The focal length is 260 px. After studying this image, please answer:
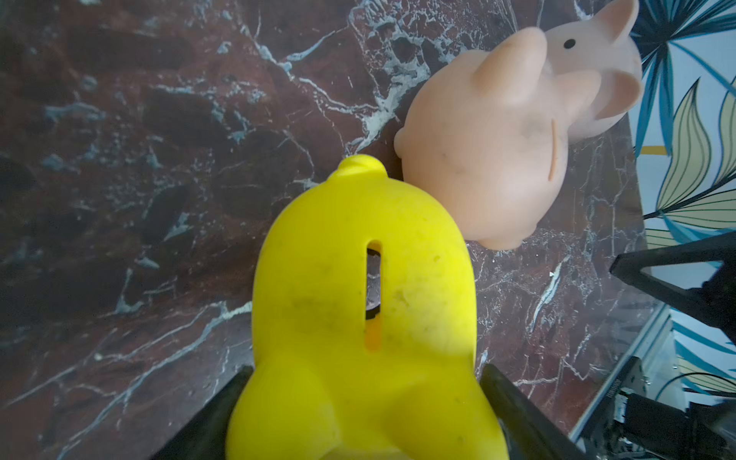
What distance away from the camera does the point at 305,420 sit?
68mm

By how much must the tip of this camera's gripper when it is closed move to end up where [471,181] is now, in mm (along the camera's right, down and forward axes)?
(59, -76, 49)

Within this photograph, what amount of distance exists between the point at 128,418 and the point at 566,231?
0.459 metres

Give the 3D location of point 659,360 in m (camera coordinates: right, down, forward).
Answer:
(0.576, 0.241, 0.505)

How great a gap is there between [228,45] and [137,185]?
9.4 cm

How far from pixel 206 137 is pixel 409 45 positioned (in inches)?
7.19

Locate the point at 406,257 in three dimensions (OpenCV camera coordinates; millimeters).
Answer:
(13, 9, 85)

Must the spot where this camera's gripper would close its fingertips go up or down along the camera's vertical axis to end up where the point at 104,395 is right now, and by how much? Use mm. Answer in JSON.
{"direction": "down", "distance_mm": 25}

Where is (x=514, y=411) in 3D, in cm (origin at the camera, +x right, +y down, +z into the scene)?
(4.1, 4.8, 7.2)

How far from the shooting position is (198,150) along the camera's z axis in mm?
148

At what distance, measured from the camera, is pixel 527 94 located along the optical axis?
0.436ft

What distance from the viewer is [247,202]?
160 millimetres

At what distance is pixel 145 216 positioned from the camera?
136 millimetres

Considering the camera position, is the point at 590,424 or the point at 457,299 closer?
the point at 457,299

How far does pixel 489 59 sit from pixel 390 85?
100 millimetres

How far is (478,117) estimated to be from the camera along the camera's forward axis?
139 mm

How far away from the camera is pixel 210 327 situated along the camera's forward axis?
0.485 feet

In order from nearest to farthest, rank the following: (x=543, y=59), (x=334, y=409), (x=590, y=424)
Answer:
1. (x=334, y=409)
2. (x=543, y=59)
3. (x=590, y=424)

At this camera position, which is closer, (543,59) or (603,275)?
(543,59)

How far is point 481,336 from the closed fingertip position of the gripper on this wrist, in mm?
207

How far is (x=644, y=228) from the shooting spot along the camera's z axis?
500 millimetres

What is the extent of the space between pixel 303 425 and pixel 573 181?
1.459 feet

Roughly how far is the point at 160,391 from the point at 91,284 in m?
0.062

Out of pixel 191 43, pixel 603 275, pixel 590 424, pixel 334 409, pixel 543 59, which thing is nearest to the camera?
pixel 334 409

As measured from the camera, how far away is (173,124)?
5.61 inches

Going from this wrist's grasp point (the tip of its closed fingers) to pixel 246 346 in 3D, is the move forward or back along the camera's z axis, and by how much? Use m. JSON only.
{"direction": "forward", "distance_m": 0.061}

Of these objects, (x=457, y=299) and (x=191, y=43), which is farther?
(x=191, y=43)
